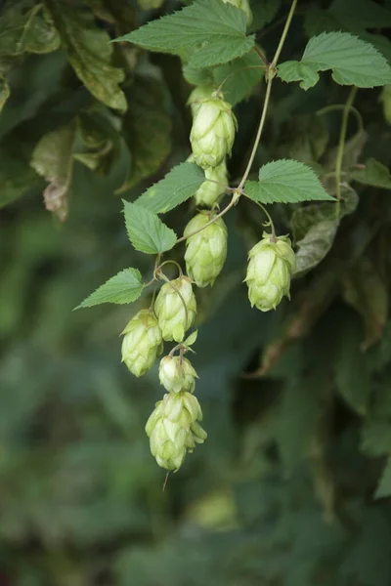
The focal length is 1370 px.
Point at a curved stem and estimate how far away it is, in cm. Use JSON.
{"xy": [342, 145], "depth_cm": 73.4}
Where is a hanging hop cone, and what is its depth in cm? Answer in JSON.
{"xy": [175, 429], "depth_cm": 59.8}
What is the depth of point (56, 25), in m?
0.72
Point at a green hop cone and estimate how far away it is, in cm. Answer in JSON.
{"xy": [270, 272], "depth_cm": 59.6}
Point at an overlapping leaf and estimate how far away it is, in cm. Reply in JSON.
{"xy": [285, 184], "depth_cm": 61.4}
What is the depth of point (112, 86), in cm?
70.6
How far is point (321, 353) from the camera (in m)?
0.92
